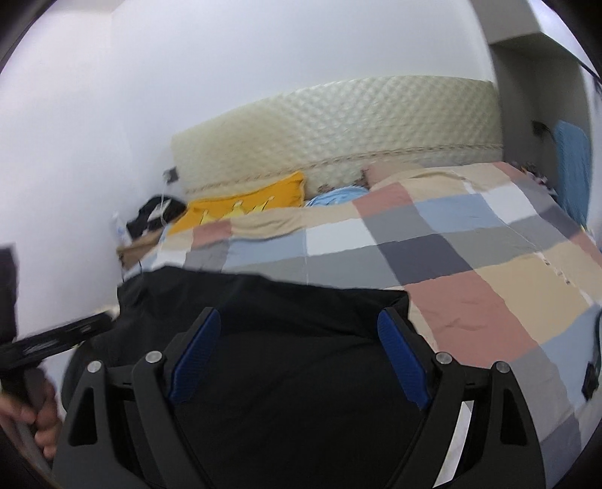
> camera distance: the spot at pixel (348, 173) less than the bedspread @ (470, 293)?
no
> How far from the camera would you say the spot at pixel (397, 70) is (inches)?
30.1
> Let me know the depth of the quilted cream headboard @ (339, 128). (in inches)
35.4
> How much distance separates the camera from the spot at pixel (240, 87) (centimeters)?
93.5
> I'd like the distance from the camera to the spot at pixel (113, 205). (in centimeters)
110.3
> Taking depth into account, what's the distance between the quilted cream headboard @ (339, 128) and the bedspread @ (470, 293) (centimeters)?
83.4
